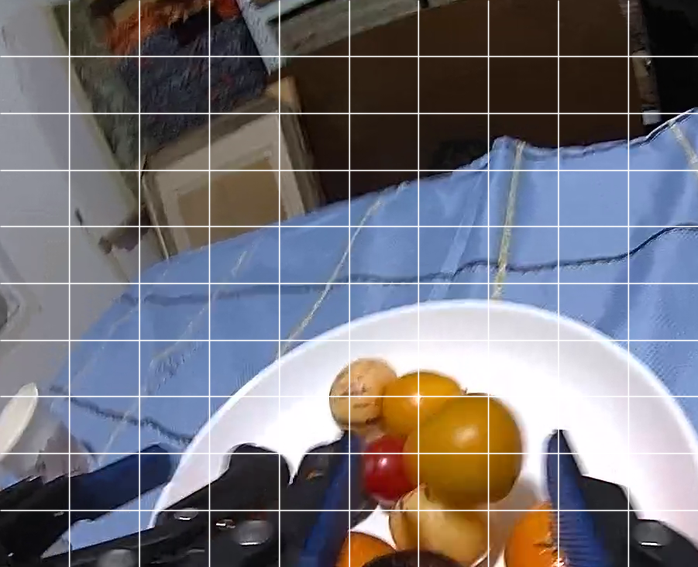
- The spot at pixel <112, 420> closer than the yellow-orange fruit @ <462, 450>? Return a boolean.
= False
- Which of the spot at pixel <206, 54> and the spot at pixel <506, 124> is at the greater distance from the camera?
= spot at pixel <206, 54>
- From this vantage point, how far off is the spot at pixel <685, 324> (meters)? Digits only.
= 0.202
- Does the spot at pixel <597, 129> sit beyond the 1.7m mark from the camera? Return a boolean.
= False
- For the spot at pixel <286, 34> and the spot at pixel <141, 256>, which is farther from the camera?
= spot at pixel <141, 256>
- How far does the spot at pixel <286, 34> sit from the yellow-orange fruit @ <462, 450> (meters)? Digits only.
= 1.275
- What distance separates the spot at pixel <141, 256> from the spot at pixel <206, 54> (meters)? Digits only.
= 0.679
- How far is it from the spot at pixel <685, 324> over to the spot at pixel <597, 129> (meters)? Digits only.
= 0.938
